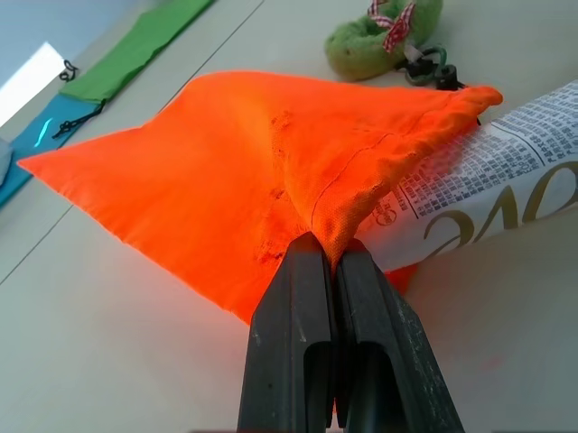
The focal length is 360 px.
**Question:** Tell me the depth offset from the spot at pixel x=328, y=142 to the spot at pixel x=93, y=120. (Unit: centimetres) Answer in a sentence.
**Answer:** Relative to the spot at pixel x=328, y=142, the spot at pixel x=93, y=120 is further back by 25.8 cm.

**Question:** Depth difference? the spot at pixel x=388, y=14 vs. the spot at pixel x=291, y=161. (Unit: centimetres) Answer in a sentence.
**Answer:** Behind the spot at pixel x=291, y=161, at a greater camera distance, sits the spot at pixel x=388, y=14, by 8.5 cm.

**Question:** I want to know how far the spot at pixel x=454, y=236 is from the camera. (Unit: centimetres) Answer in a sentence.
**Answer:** In camera coordinates, the spot at pixel x=454, y=236 has a depth of 11.1 cm.

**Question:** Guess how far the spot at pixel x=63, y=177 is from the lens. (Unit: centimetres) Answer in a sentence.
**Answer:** The camera is separated from the spot at pixel x=63, y=177 by 19.7 cm.

